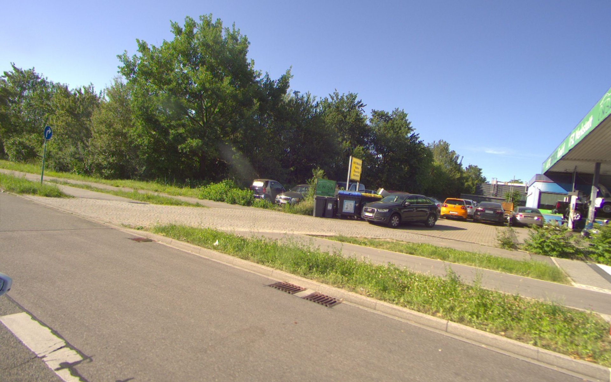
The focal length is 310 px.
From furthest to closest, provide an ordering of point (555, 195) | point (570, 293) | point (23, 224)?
point (555, 195), point (23, 224), point (570, 293)

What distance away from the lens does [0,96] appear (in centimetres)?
4281

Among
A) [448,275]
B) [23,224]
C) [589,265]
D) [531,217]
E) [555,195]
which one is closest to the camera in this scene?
[448,275]

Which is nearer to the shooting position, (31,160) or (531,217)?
(531,217)

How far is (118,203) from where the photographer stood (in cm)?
1339

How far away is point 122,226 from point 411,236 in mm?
9910

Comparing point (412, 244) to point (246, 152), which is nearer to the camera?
point (412, 244)

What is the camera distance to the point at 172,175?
2394 centimetres

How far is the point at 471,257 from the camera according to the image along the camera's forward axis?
28.6 feet

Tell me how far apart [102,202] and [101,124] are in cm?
1286

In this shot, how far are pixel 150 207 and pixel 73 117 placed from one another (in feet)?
64.8

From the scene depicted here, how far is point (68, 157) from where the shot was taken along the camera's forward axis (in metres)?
24.4

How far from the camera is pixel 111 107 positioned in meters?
22.4

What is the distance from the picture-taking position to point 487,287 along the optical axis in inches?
243

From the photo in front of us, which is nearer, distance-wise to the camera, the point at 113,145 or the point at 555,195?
the point at 113,145

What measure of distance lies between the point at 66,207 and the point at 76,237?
5457 mm

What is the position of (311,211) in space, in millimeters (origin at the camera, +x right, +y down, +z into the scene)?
(243, 585, 16510)

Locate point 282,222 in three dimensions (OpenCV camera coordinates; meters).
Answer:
(-0.98, 0.89, 12.73)

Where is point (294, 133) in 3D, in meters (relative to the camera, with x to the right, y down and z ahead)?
(-1.02, -5.10, 25.17)

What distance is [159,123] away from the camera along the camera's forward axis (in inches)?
847

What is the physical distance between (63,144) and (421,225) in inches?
1119

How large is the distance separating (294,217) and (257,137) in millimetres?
9303

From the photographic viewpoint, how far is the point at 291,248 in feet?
23.8
